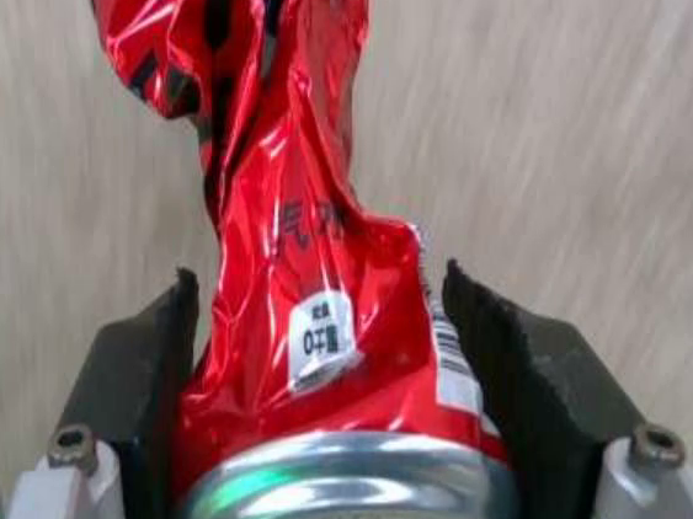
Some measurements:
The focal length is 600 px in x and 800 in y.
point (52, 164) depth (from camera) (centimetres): 21.0
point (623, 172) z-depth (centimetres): 19.5
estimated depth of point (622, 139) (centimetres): 19.9
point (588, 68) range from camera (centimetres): 21.0
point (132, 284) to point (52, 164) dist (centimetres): 5.4
